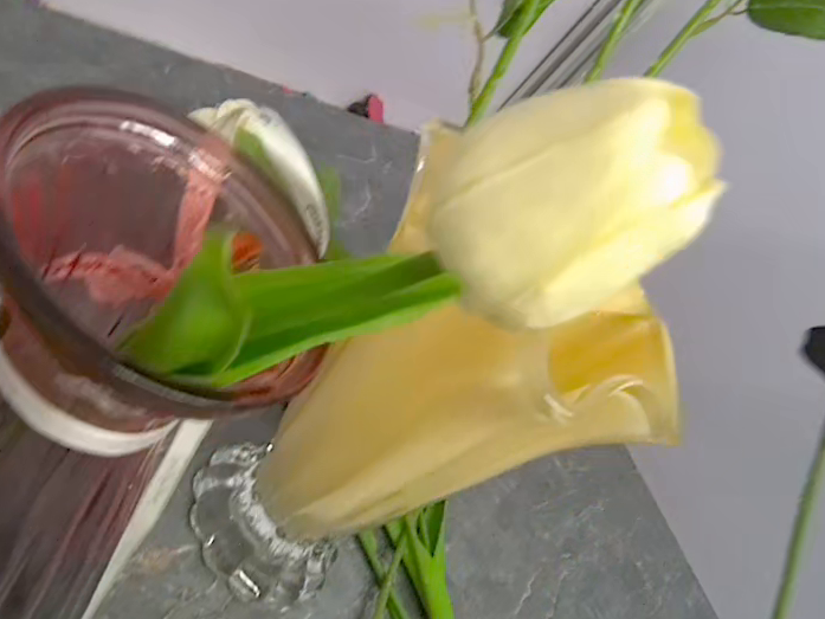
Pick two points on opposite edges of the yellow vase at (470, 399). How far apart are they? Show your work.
Physical size ≈ 18.7 cm
Edge pixels: (265, 456), (669, 344)
Size in pixels = √((669 − 265)² + (456 − 344)²) = 419 px
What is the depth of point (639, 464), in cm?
78.4
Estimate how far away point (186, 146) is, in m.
0.235
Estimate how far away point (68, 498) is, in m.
0.240
